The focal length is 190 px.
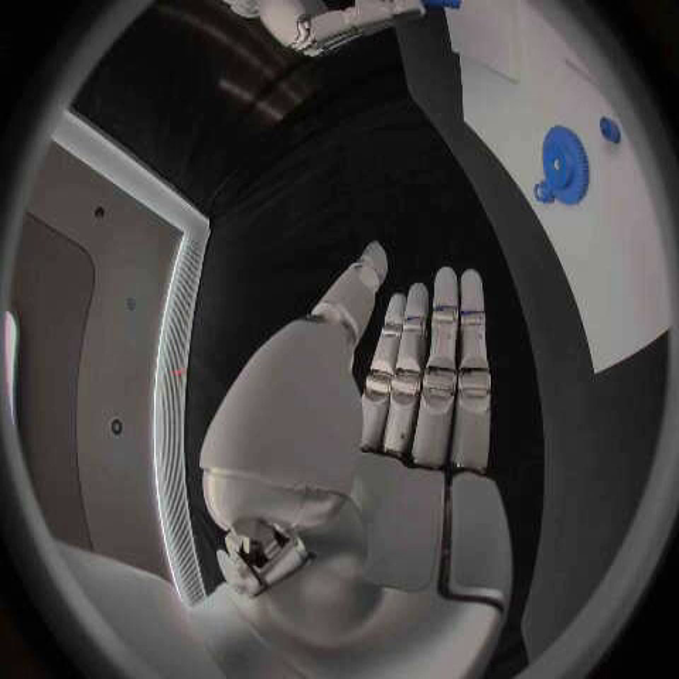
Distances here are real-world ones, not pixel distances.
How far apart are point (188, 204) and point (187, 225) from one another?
0.163 meters

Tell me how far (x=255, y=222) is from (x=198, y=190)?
718 mm

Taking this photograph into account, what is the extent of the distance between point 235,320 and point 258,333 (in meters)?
0.228

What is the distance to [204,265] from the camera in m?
1.350

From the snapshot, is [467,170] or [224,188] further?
[224,188]

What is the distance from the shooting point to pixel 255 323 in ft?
3.044

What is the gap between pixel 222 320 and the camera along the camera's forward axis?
3.518ft

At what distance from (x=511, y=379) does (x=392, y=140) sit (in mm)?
993

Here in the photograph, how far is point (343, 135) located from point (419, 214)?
69.8 centimetres

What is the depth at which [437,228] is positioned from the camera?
0.618 metres

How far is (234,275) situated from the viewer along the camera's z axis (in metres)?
1.096

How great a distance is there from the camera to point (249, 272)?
1022 mm

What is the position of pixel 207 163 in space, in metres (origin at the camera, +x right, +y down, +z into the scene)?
(-0.983, -1.035, 0.970)

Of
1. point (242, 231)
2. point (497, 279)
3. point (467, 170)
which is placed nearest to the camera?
point (467, 170)

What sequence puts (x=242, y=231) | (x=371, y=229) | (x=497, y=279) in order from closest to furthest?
(x=497, y=279) < (x=371, y=229) < (x=242, y=231)

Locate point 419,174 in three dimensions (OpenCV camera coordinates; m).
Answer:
(0.342, -0.576, 0.676)

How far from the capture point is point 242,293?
1.018 m

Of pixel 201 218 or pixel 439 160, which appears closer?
pixel 439 160

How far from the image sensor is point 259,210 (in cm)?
110.0

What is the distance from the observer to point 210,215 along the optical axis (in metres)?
1.378

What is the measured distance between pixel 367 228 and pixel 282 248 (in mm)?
460

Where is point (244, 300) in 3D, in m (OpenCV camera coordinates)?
(-0.556, -0.177, 1.002)
